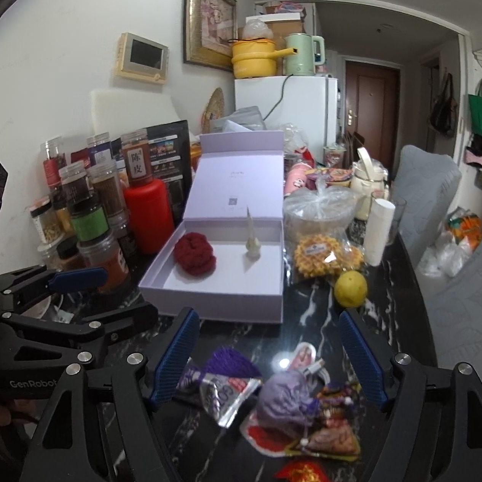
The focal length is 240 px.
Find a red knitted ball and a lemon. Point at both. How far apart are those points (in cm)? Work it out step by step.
Red knitted ball: pixel (192, 252), depth ≈ 41.0 cm
Lemon: pixel (351, 285), depth ≈ 33.2 cm
Offset in the image plane ≈ 26.5 cm
Depth offset = 41.0 − 33.2 = 7.8 cm
Distance = √(offset in the image plane² + depth offset²) = √(26.5² + 7.8²) = 27.6 cm
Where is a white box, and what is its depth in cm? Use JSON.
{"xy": [239, 173], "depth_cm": 55.0}
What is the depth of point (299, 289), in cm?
39.6
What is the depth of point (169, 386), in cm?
7.2
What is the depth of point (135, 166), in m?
0.40
